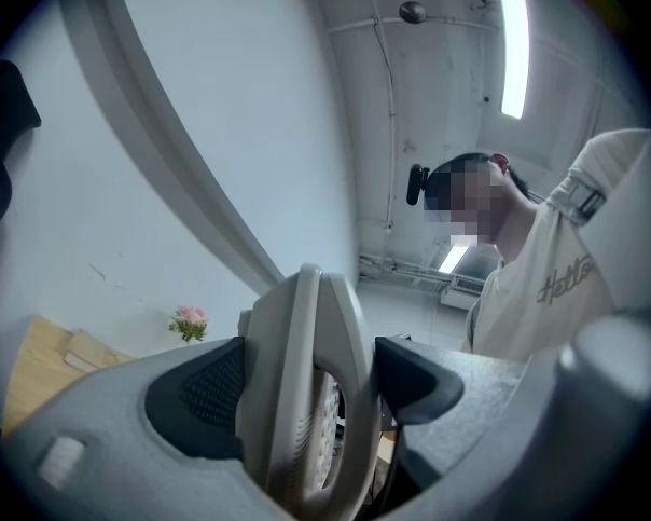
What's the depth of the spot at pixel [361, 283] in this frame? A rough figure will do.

Roughly 330 cm.

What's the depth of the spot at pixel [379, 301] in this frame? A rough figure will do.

Roughly 302 cm.

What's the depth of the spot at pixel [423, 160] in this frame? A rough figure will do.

Roughly 155 cm.

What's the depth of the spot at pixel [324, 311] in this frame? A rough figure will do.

Roughly 8 cm.

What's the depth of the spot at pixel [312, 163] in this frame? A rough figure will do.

Roughly 101 cm.

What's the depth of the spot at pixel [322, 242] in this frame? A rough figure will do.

Roughly 138 cm.

